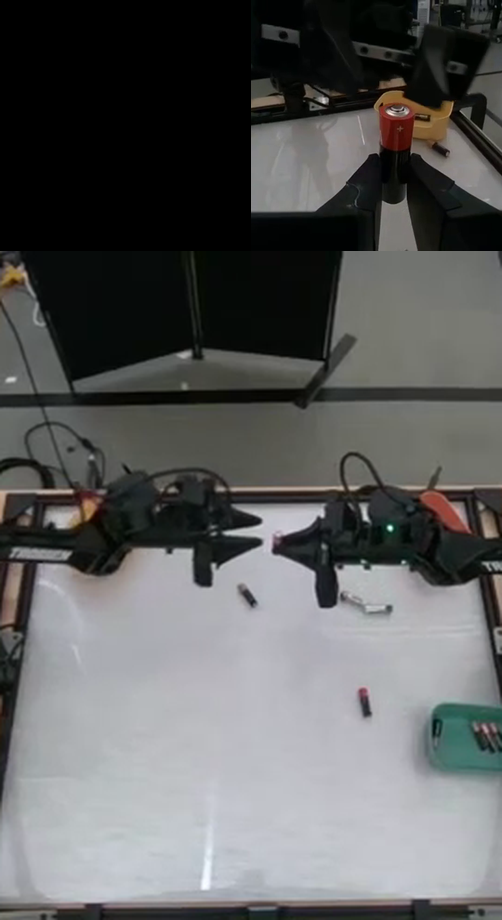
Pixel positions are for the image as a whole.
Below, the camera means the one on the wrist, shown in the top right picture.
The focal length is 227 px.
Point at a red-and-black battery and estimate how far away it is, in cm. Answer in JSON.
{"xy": [395, 149], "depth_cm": 9.3}
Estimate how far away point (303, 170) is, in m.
0.419
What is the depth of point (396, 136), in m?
0.090
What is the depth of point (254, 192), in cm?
38.3
